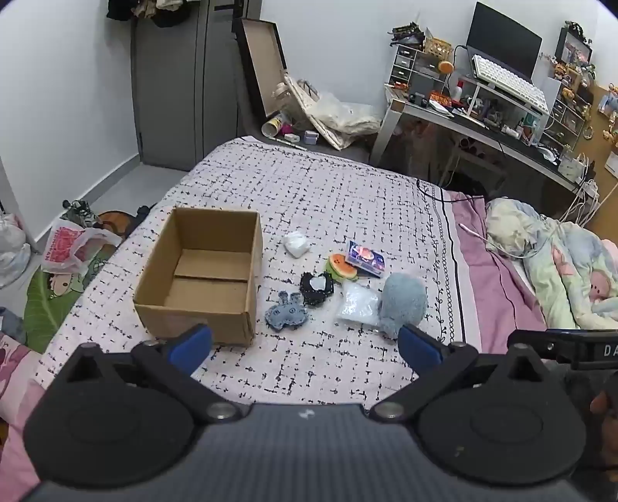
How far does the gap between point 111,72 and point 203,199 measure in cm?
125.1

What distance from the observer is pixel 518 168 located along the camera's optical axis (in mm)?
1049

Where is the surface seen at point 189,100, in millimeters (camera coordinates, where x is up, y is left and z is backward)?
(842, 628, -1290)

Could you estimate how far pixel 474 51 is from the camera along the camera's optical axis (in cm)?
79.1

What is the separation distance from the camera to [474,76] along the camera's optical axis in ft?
2.46

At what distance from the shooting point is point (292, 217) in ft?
2.02

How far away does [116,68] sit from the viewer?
1043 mm

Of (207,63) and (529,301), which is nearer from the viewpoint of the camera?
(529,301)

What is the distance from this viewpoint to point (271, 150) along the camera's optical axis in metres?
0.83

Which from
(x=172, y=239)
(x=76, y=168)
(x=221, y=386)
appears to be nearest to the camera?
(x=221, y=386)

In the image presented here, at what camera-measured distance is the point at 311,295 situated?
1.500 feet

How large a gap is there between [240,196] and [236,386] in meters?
0.44

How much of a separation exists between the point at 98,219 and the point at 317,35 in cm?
131.2

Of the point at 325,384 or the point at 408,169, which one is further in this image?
the point at 408,169

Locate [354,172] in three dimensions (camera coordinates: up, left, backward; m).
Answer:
(0.243, -0.139, -0.789)

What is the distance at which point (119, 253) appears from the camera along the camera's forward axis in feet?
1.55

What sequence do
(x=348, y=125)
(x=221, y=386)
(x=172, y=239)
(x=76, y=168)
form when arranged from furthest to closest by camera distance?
(x=76, y=168) > (x=348, y=125) > (x=172, y=239) > (x=221, y=386)

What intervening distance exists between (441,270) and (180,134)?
1532 millimetres

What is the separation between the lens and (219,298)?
0.45 metres

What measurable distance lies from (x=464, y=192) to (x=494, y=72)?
0.57 metres

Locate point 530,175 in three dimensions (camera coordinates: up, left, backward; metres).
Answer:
(0.404, -1.112, -1.050)

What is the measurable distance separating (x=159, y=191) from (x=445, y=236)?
142.2cm

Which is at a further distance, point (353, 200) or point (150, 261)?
point (353, 200)
